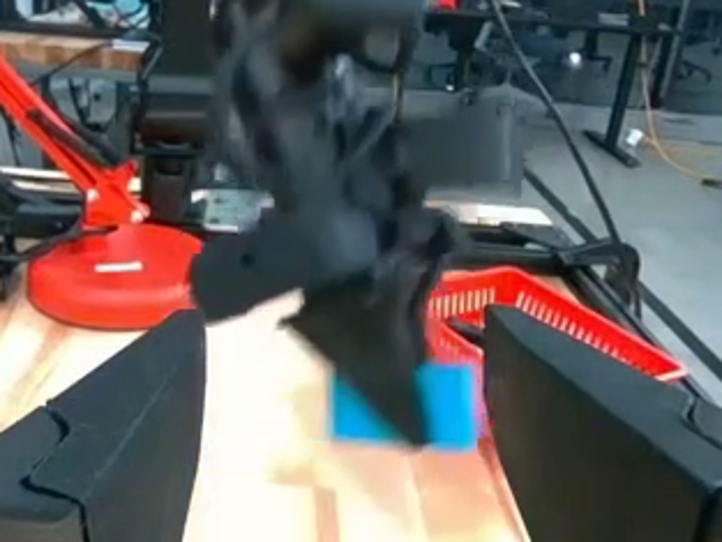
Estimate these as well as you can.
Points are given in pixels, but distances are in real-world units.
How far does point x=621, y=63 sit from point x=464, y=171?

4.80 m

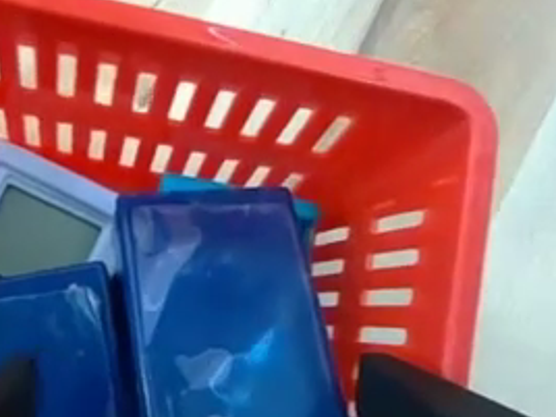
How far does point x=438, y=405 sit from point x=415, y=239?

0.04 m

